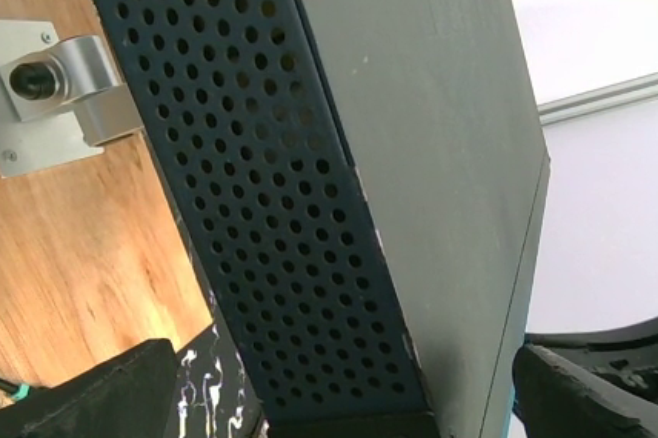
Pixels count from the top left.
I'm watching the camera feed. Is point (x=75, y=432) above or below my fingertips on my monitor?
below
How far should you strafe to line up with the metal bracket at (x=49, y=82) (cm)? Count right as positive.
-18.9
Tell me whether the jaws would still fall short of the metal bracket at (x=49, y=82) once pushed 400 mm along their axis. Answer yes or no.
no
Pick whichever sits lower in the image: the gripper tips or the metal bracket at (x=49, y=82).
the gripper tips
